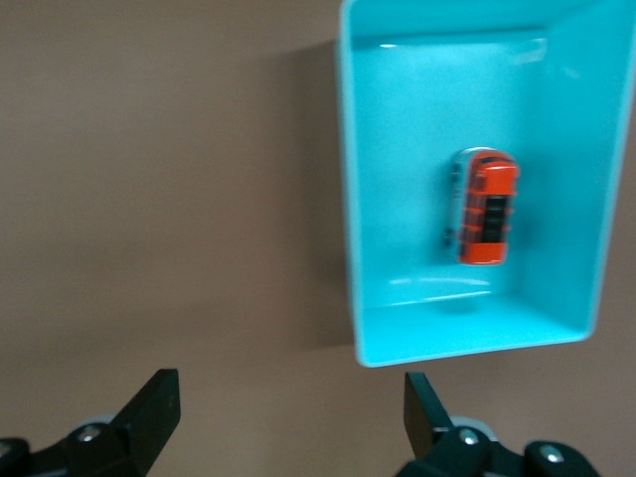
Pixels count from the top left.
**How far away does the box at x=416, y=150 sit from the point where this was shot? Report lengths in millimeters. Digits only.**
417

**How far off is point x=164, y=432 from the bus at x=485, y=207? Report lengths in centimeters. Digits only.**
34.4

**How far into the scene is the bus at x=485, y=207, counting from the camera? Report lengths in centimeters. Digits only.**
38.1

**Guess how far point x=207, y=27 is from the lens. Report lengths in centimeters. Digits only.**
36.1

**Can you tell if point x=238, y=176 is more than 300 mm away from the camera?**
Yes

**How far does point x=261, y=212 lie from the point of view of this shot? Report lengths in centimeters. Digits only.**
41.8

